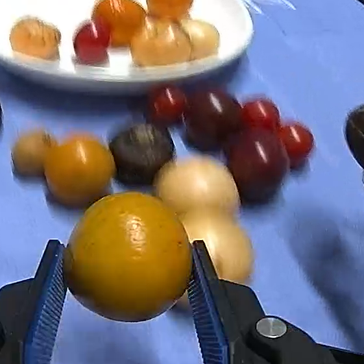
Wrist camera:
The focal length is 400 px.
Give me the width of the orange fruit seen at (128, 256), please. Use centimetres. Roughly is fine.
Approximately 3 cm
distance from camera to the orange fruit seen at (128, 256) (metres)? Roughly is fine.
Approximately 0.10 m
